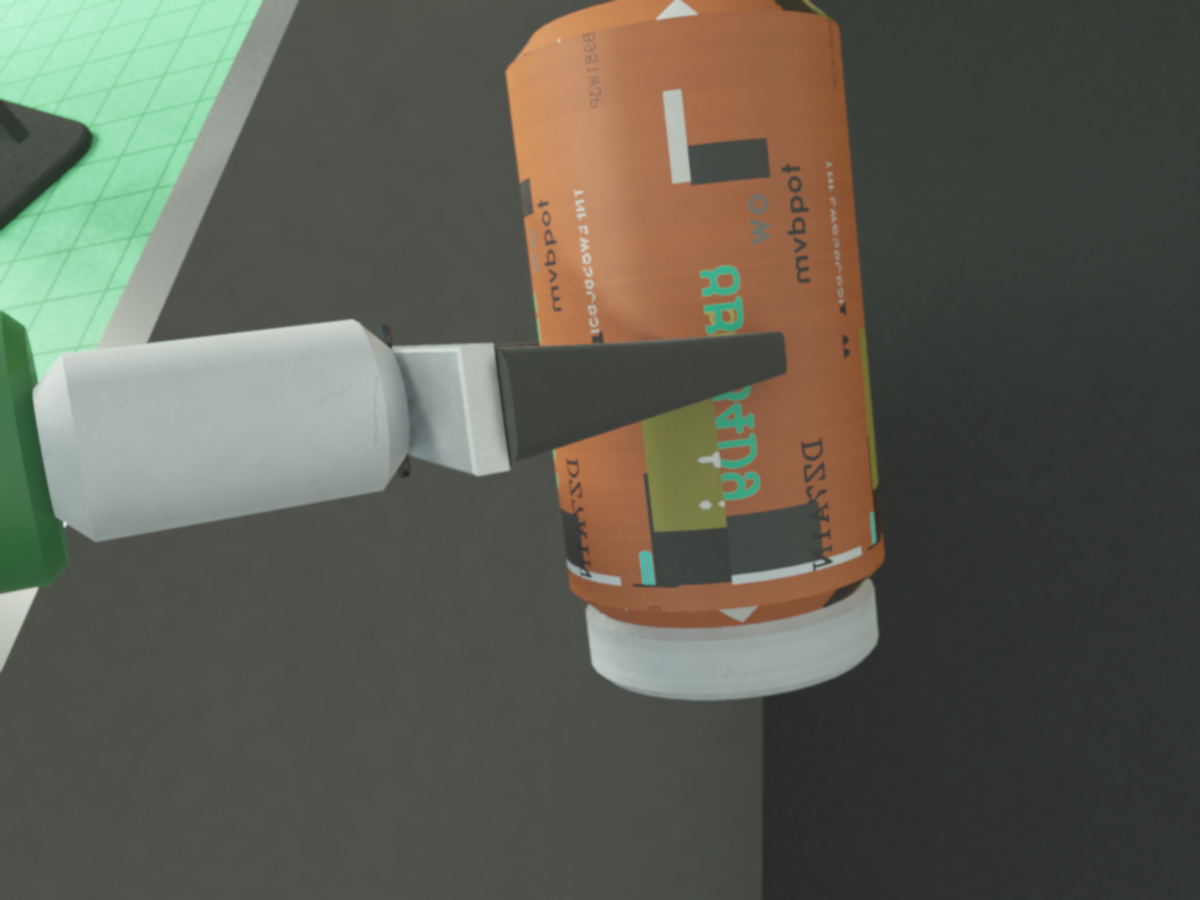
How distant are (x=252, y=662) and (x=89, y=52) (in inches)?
25.23

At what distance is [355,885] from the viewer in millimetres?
438

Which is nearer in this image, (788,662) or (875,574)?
(788,662)

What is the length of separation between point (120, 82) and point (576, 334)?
703 millimetres

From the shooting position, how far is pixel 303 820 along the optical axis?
0.410 meters

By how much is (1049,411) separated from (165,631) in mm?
1265

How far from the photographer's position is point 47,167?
73.5 centimetres

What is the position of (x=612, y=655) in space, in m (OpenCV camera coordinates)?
(0.003, 0.043, 0.242)

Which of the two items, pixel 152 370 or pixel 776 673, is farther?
pixel 776 673

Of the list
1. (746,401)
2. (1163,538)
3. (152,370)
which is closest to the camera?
(152,370)

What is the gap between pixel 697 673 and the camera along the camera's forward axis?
0.752 ft

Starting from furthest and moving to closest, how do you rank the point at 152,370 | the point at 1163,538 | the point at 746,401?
the point at 1163,538, the point at 746,401, the point at 152,370

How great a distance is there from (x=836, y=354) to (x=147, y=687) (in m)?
0.233

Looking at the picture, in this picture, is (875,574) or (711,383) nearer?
(711,383)

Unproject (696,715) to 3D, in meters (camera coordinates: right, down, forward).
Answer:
(0.083, 0.229, 0.988)

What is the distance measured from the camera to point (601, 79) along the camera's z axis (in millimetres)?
213

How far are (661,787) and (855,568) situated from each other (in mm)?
667

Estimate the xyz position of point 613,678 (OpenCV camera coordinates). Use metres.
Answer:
(0.003, 0.049, 0.243)

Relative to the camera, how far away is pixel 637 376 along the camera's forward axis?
0.592ft

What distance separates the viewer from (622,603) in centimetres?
23.2

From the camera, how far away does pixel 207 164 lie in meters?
0.414

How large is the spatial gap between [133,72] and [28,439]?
72.2cm

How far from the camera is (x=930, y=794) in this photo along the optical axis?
46.23 inches
